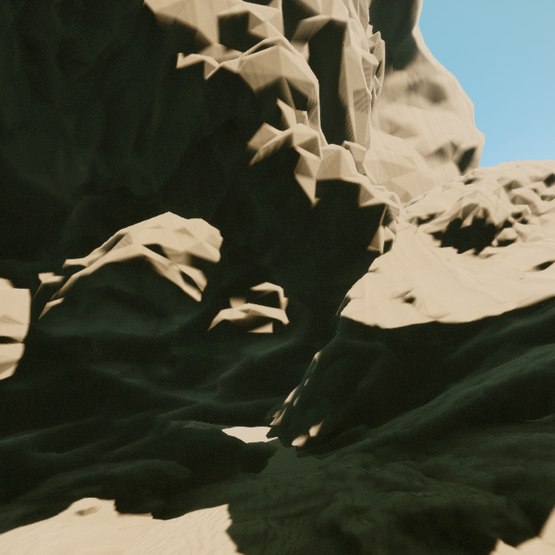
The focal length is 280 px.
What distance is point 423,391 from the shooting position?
755 cm

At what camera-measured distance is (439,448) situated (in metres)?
13.5

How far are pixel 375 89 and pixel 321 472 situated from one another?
25027mm

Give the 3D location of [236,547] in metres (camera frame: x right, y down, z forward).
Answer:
(-1.27, 8.36, 8.59)

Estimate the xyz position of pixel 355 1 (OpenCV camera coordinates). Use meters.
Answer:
(4.92, -17.51, 17.59)

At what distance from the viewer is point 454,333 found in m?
6.85

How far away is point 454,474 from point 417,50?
29751mm

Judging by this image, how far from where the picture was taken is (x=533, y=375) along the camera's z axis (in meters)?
12.8

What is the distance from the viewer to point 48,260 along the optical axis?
12.8 meters

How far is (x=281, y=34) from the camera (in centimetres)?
1266

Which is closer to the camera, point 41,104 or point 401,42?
point 41,104

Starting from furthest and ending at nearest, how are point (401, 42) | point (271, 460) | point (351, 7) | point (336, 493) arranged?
point (271, 460) → point (401, 42) → point (351, 7) → point (336, 493)

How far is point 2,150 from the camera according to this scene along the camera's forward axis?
13812 mm

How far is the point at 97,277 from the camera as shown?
928 cm

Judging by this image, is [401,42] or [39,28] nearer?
[39,28]

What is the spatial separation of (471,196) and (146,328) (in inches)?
619

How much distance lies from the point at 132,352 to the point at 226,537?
24.5ft

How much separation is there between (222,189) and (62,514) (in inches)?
534

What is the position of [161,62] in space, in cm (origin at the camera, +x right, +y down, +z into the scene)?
(-505, -940, 1210)

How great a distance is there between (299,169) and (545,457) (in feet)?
44.0

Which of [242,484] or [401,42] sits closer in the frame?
[242,484]

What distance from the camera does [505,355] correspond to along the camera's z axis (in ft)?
26.3

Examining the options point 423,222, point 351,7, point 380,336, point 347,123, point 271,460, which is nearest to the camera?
point 380,336
